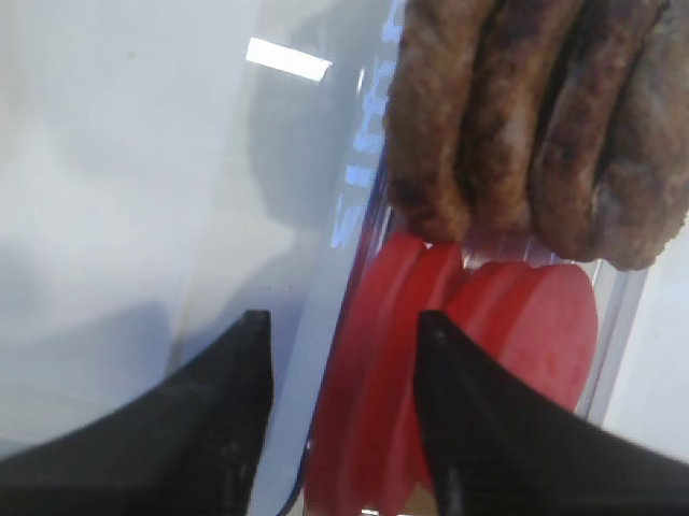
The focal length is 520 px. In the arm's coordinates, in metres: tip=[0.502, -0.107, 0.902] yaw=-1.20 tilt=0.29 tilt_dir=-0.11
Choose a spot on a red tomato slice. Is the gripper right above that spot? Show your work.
Red tomato slice: pixel (374, 300)
Spot straight below the gripper: (344, 347)
Error right in the image ≈ 0.008 m
Error up in the image ≈ 0.011 m
Image right, in the arm's axes = (cos(yaw), sin(yaw)) = (cos(-1.20), sin(-1.20)) = (0.362, -0.932)
Image up, in the arm's axes = (-sin(yaw), cos(yaw)) = (0.932, 0.362)
Move = error right · image right + error up · image up = 0.008 · (0.362, -0.932) + 0.011 · (0.932, 0.362) = (0.013, -0.003) m
Goal = tip + move = (0.502, -0.107) + (0.013, -0.003) = (0.515, -0.110) m
Distance to move = √(0.013² + (-0.003)²) = 0.013 m
Lined up (within 0.02 m)? 0.013 < 0.02, so yes
